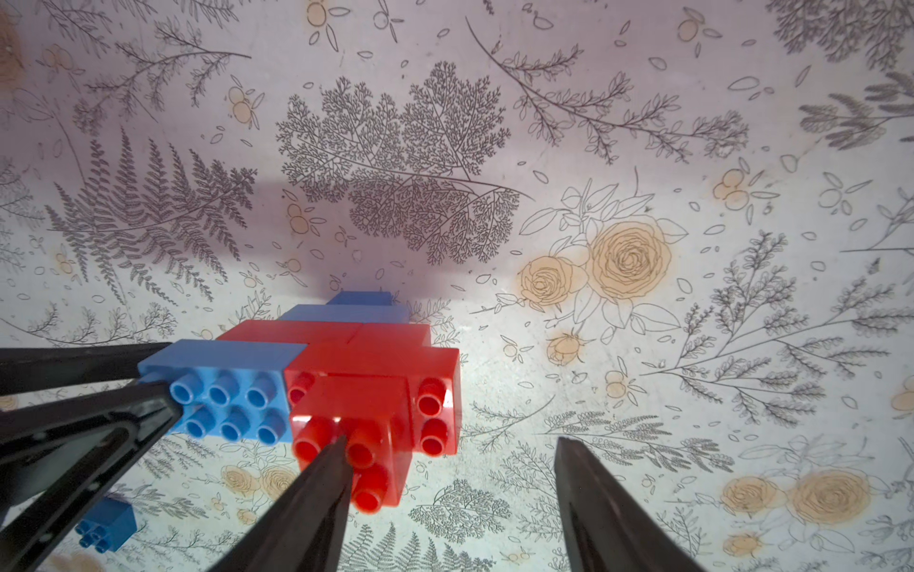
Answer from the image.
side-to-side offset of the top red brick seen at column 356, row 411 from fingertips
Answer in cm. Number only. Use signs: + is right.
-3
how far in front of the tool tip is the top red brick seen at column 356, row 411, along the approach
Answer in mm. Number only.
7
